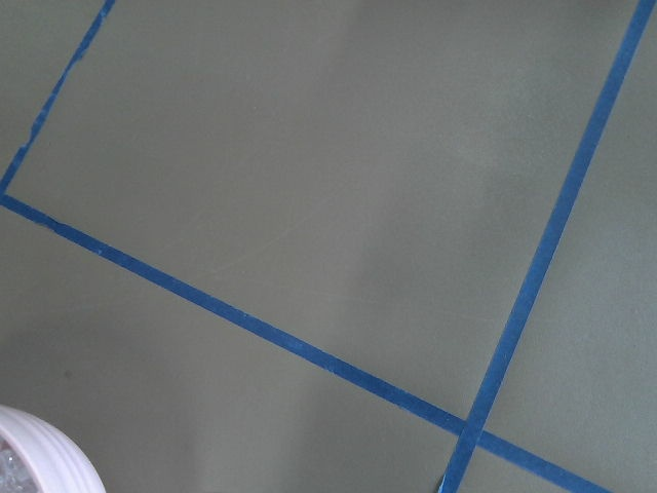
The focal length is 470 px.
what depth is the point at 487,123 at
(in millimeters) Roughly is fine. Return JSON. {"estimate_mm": 321}
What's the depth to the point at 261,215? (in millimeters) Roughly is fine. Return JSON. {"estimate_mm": 338}
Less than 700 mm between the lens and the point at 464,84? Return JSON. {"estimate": true}
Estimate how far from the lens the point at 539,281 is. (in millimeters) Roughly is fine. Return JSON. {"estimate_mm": 293}
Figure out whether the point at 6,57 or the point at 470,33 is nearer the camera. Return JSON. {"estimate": "point at 470,33"}
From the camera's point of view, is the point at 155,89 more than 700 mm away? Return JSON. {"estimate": false}
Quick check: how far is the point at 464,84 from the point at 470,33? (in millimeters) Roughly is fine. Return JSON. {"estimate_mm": 41}
